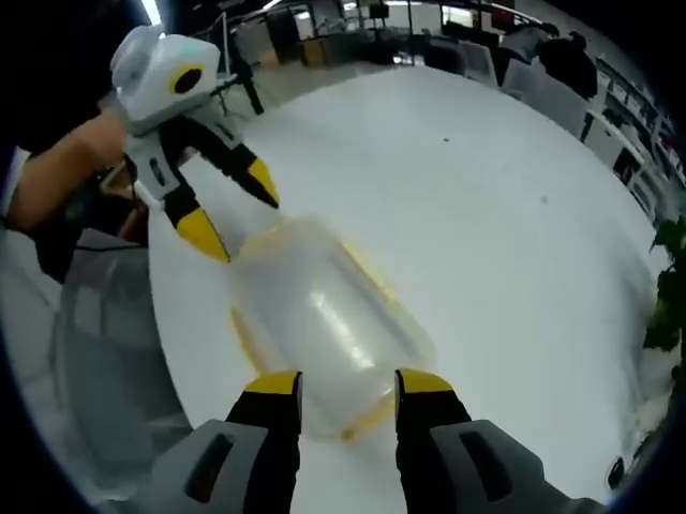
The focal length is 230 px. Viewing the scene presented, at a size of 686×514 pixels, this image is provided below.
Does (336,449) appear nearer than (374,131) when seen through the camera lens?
Yes

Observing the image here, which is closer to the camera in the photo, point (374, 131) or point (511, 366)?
point (511, 366)

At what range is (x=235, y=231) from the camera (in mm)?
306

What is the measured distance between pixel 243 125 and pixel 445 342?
696 mm

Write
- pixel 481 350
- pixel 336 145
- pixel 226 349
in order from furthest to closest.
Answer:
pixel 336 145 → pixel 226 349 → pixel 481 350

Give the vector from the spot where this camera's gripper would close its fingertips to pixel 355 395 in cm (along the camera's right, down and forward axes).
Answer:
(-0.2, 7.0, 5.9)

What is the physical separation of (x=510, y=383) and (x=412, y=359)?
0.12m

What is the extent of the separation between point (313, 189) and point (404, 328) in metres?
0.23

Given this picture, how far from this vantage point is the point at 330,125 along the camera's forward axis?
42.7 cm

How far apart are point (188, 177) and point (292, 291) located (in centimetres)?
45.0

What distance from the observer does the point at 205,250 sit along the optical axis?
14.0 centimetres

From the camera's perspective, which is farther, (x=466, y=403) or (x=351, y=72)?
(x=351, y=72)

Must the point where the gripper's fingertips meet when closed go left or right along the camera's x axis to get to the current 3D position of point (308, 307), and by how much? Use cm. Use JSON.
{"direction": "left", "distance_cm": 5.1}

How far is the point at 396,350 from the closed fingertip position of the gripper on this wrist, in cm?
8.9

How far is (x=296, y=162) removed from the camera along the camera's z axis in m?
0.37

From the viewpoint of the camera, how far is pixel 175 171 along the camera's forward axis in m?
0.12

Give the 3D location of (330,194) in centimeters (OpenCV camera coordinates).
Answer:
(-2.2, -9.8, 31.5)

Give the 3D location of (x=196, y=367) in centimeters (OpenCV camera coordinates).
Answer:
(-18.3, 12.9, 21.3)

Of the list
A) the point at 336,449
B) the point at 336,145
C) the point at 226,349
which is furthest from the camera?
the point at 336,145

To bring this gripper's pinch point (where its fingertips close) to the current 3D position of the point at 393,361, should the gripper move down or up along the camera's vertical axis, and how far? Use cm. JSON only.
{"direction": "down", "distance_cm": 3.9}

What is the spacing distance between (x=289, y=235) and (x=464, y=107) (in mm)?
565

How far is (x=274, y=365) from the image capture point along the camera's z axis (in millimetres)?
209

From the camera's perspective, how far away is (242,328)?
23.3 cm

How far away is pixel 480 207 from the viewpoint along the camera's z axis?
0.27 meters

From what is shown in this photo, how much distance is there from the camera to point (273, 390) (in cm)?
8.0

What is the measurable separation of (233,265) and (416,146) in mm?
356

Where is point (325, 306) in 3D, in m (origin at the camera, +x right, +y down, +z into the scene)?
(-0.022, 0.046, 0.235)
